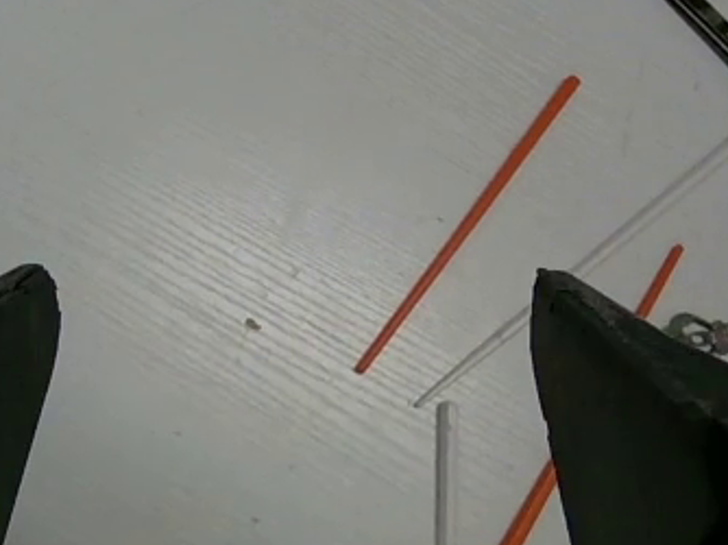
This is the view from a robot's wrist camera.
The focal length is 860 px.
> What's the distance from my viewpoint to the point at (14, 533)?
13.1 inches
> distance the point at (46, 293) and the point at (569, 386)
3.4 inches
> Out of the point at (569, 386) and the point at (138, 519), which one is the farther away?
The point at (138, 519)
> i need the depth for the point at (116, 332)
14.0 inches
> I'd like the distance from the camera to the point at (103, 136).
14.5 inches
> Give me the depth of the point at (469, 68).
16.7 inches
